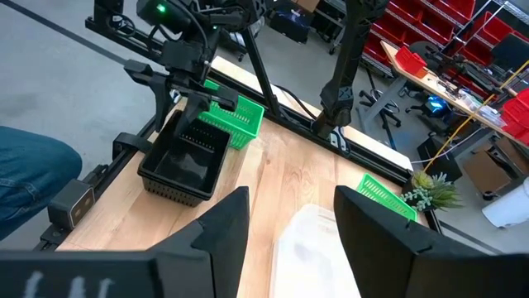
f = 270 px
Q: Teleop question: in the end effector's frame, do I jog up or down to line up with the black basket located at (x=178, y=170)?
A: down
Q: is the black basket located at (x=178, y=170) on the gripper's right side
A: nope
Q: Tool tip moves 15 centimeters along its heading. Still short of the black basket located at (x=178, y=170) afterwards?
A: yep
